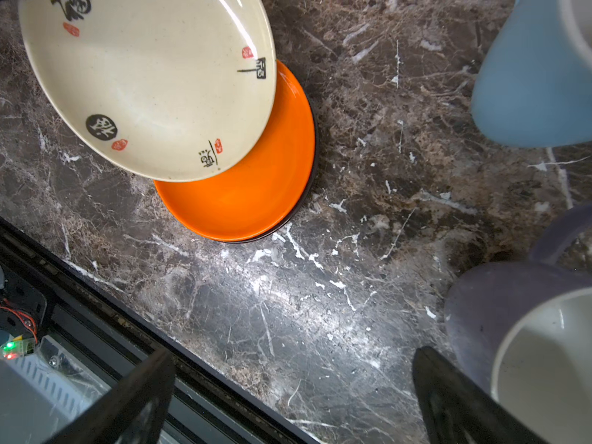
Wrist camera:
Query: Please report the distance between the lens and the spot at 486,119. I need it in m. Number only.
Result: 0.159
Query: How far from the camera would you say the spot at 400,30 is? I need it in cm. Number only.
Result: 19.4
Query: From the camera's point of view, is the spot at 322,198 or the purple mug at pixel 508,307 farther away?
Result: spot at 322,198
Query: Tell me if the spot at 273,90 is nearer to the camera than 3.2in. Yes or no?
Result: No.
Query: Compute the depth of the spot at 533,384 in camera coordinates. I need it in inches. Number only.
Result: 7.1
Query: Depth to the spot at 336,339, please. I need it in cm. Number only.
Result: 21.6
